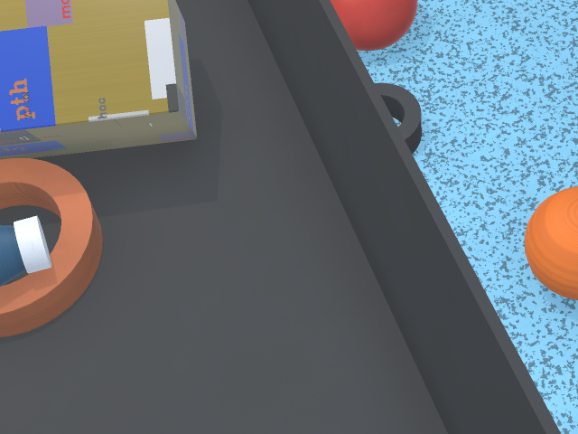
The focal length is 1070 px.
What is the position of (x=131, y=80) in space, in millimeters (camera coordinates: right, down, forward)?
(-88, -76, 598)

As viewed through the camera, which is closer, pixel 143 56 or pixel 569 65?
pixel 143 56

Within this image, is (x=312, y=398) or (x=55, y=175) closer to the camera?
(x=312, y=398)

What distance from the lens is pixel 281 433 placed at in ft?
1.845

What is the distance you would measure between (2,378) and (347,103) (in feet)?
0.821

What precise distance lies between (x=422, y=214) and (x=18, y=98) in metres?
0.265

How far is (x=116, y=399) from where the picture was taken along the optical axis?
1.919ft

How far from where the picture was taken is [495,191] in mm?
642

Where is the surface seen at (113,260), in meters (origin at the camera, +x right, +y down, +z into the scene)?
(-0.105, 0.026, 0.639)

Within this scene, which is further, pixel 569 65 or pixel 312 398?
pixel 569 65

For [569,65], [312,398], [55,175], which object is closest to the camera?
[312,398]

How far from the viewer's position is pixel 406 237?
491 mm

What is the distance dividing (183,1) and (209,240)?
211 mm

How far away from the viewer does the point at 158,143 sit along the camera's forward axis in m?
0.686

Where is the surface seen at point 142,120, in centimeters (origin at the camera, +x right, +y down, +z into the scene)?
(-8.3, -5.5, 61.0)

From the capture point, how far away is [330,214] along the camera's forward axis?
64.1cm

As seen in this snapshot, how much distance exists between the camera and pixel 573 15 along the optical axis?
0.718 metres

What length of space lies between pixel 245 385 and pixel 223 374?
0.046 ft

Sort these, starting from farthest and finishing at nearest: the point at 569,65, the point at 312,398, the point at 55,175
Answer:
1. the point at 569,65
2. the point at 55,175
3. the point at 312,398

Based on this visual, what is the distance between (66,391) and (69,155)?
0.169 metres

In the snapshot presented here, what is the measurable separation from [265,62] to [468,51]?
0.442 feet

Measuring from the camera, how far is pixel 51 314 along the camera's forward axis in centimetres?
61.6

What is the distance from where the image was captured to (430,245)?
1.474 ft
